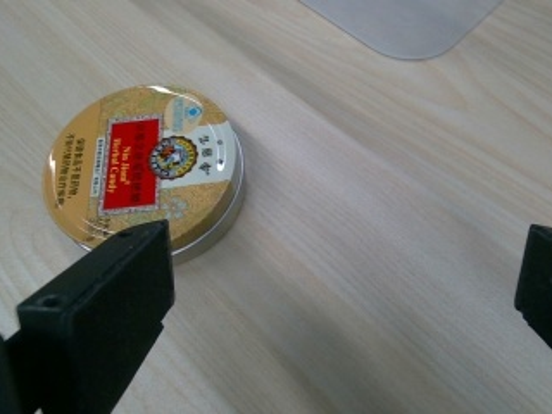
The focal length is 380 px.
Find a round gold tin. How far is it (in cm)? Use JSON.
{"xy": [145, 169], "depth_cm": 13.3}
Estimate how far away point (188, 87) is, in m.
0.18
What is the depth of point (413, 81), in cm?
17.8
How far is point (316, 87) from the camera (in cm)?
17.7
